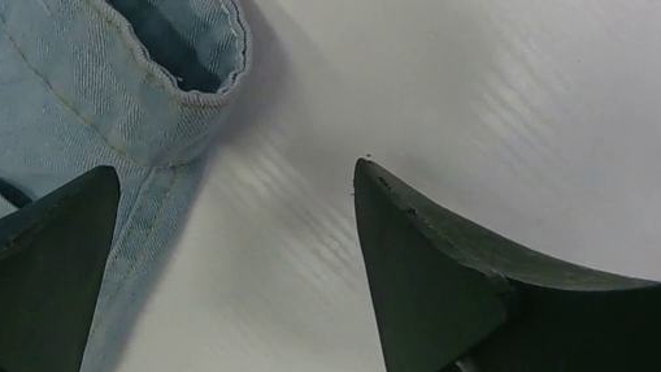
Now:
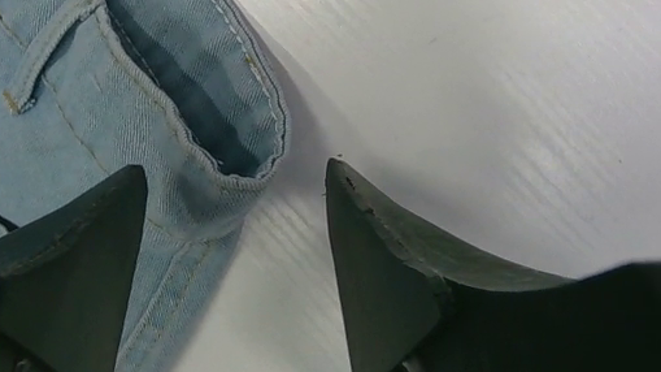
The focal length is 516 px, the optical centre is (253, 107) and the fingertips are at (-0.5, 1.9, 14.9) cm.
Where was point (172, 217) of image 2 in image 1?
[134, 142]
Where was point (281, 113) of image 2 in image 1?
[241, 29]
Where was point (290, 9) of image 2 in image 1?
out of view
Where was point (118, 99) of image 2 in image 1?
[70, 22]
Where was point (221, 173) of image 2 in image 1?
[181, 89]
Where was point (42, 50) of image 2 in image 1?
out of view
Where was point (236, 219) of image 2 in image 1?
[201, 140]
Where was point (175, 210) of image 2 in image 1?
[138, 134]
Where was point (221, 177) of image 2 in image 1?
[181, 93]
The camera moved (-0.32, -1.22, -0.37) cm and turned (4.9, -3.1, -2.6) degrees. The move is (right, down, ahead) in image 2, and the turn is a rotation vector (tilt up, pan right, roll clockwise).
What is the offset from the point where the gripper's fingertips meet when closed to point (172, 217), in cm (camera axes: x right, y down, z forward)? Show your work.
In image 1: (134, 142)
Lens distortion: small
Without the rotation = (134, 142) rotated by (-4.9, 3.1, 2.6) degrees = (160, 181)
Parallax in y = 181 - 217 = -36 px
Pixels from centre = 181 - 107 = 74 px
Depth = (focal length * move down - pixels from centre * move ahead) / parallax = (516 * (-1.22) - 74 * (-0.37)) / (-36) = (-629.52 - (-27.38)) / (-36) = -602.14 / (-36) = 16.7 cm
Right of the camera = (x - centre x) * depth / focal length = (172 - 253) * 16.7 / 516 = -2.6 cm
Down from the camera = (y - centre y) * depth / focal length = (217 - 107) * 16.7 / 516 = 3.6 cm
Offset = (right, down, depth) - fingertips = (-2.6, 3.6, 16.7) - (-0.5, 1.9, 14.9) = (-2.1, 1.7, 1.8) cm
Would the fingertips close on that exact spot? no
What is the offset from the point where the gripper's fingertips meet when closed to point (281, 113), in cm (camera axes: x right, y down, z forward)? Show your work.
In image 1: (241, 29)
Lens distortion: small
Without the rotation = (241, 29) rotated by (-4.9, 3.1, 2.6) degrees = (271, 74)
Parallax in y = 74 - 113 = -39 px
Pixels from centre = 74 - 107 = -33 px
Depth = (focal length * move down - pixels from centre * move ahead) / parallax = (516 * (-1.22) - (-33) * (-0.37)) / (-39) = (-629.52 - 12.21) / (-39) = -641.73 / (-39) = 16.5 cm
Right of the camera = (x - centre x) * depth / focal length = (281 - 253) * 16.5 / 516 = 0.9 cm
Down from the camera = (y - centre y) * depth / focal length = (113 - 107) * 16.5 / 516 = 0.2 cm
Offset = (right, down, depth) - fingertips = (0.9, 0.2, 16.5) - (-0.5, 1.9, 14.9) = (1.4, -1.7, 1.6) cm
Would the fingertips close on that exact spot? no
